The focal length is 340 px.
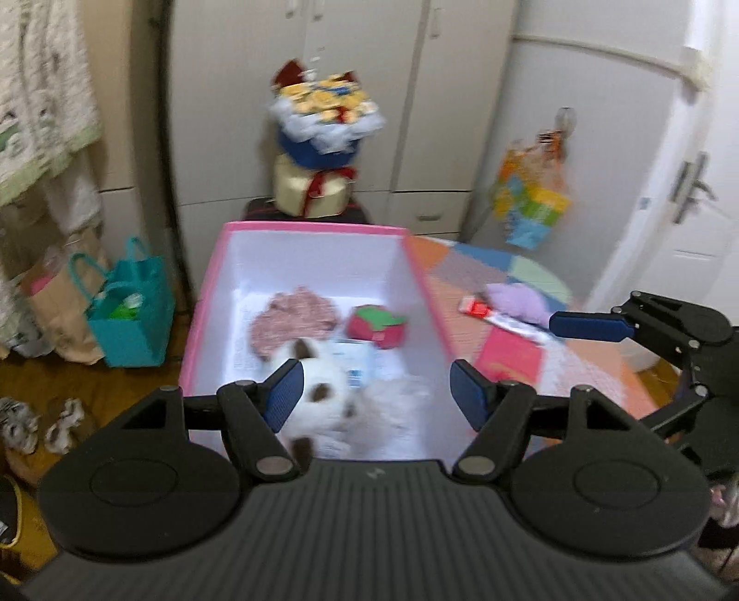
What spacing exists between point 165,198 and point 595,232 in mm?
1384

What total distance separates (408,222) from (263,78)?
74.0 cm

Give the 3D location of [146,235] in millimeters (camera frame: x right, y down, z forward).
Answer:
(-809, -179, 1030)

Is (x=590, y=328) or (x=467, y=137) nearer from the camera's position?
(x=590, y=328)

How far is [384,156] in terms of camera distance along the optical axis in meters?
1.071

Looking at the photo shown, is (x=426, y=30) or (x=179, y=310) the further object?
(x=179, y=310)

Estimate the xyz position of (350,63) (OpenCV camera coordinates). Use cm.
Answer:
(-6.4, -62.8, 83.2)

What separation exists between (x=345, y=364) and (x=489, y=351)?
198 millimetres

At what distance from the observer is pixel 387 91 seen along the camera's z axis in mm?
926

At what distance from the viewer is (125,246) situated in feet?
3.302

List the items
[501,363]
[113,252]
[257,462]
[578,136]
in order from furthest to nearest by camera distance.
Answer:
1. [113,252]
2. [578,136]
3. [501,363]
4. [257,462]

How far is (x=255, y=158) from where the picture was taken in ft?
3.010

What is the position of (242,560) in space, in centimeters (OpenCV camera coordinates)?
(-1.9, 4.1, 3.6)

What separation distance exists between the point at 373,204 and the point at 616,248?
2.606ft

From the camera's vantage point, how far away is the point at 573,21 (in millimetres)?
674

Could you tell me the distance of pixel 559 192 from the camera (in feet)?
2.795

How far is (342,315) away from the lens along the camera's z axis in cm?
43.0

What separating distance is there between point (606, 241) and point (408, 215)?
2.367 feet

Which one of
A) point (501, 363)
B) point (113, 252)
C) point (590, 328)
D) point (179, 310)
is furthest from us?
point (179, 310)

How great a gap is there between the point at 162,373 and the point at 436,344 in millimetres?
1102

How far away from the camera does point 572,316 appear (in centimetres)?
19.4

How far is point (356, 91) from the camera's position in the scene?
72.8 cm

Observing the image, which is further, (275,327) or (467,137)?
(467,137)
